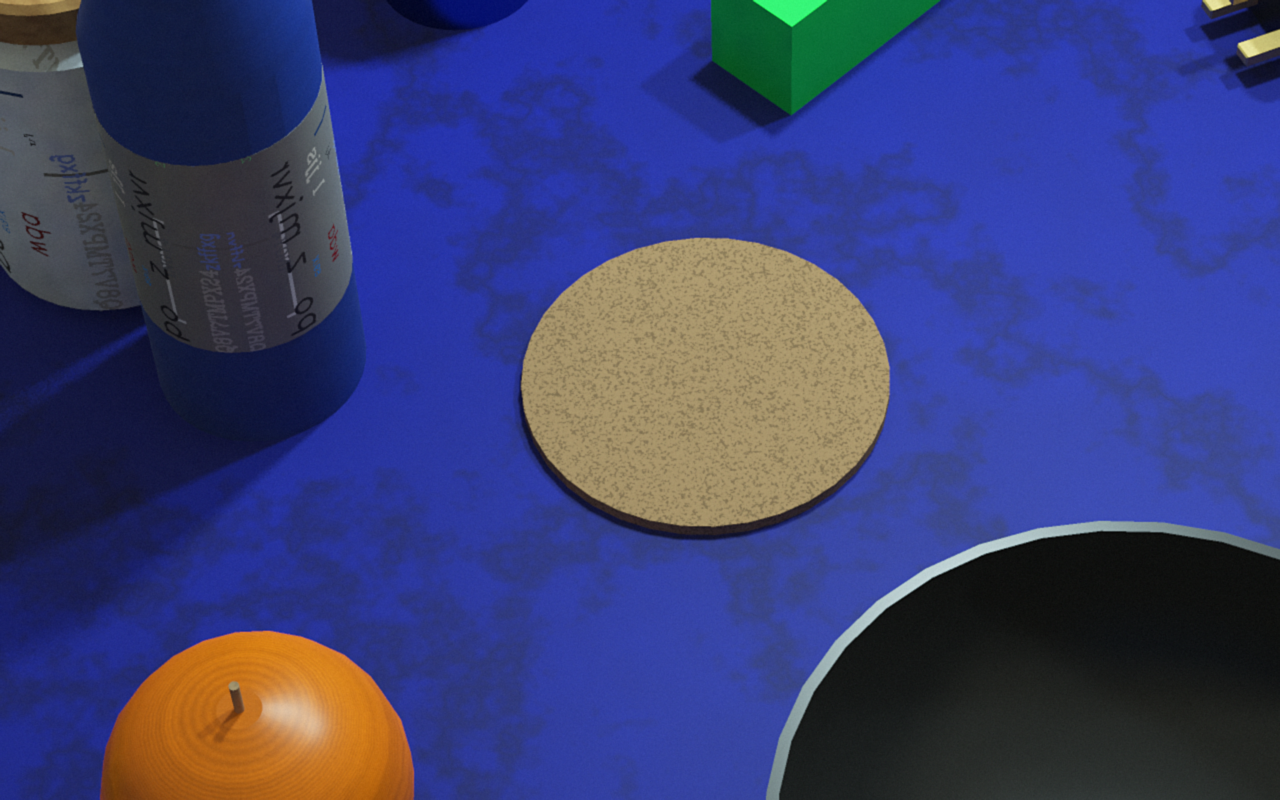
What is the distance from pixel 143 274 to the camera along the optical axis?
0.85 m

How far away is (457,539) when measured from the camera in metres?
0.87

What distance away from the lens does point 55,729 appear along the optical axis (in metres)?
0.83

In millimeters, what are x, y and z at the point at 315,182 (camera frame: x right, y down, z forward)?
(-85, -57, 829)

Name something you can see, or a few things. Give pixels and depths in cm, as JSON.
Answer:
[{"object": "coaster", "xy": [705, 386], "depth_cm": 89.3}]

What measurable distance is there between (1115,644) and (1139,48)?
0.24m

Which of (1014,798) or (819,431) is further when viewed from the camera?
(819,431)

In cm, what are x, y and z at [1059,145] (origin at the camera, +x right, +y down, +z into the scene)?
(12.6, -7.7, 95.1)

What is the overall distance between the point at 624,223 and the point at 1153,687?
0.739 feet

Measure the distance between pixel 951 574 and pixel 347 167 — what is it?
26.1 centimetres

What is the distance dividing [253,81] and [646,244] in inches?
7.08

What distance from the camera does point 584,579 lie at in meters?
0.86

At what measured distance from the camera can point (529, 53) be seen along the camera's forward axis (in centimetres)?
98.2

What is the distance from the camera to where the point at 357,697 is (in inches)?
30.13

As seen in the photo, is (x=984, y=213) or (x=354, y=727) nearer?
(x=354, y=727)

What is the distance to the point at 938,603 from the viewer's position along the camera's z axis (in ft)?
2.60

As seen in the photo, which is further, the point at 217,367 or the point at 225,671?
the point at 217,367

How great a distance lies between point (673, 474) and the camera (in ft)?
2.87
